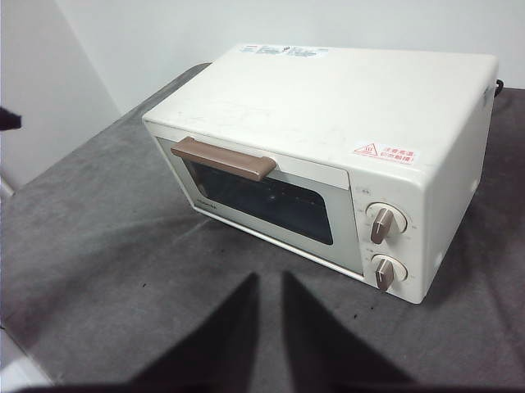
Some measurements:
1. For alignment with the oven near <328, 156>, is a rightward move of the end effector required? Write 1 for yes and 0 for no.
1
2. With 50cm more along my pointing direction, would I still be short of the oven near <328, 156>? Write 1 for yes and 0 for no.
0
